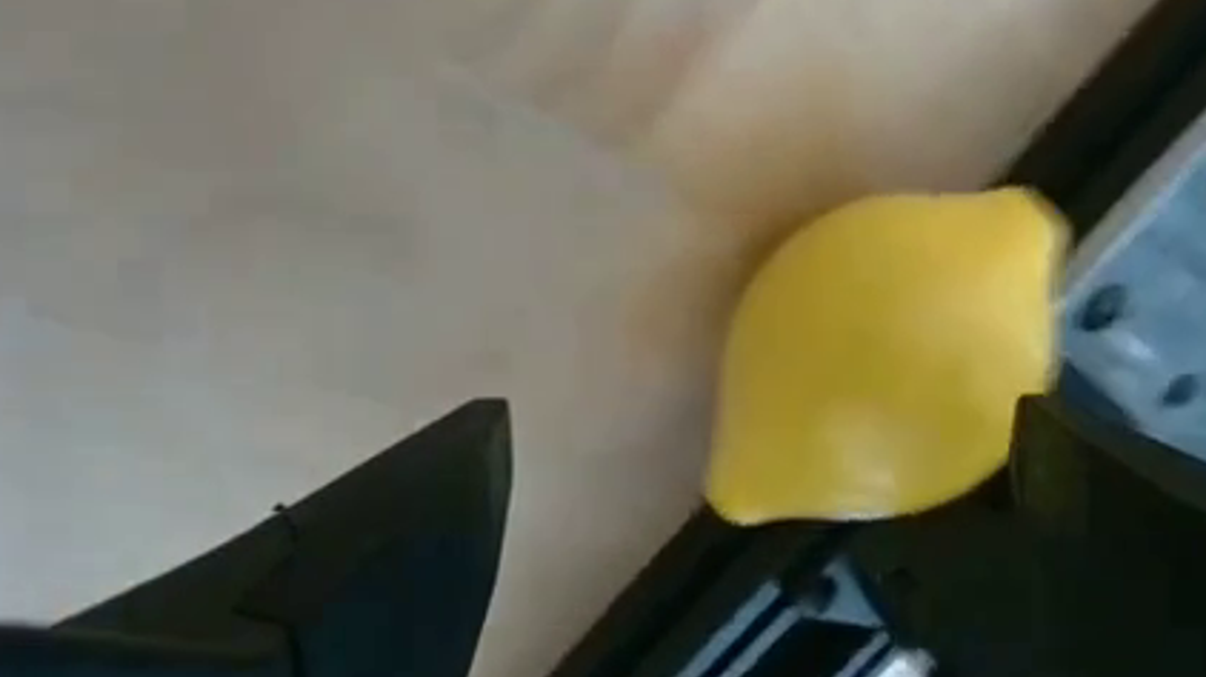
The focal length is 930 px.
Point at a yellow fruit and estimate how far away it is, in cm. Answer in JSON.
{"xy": [890, 329], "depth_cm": 12.6}
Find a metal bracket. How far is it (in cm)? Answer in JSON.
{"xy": [1201, 315], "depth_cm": 17.3}
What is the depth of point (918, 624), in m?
0.154
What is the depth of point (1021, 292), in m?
0.126
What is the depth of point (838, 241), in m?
0.131
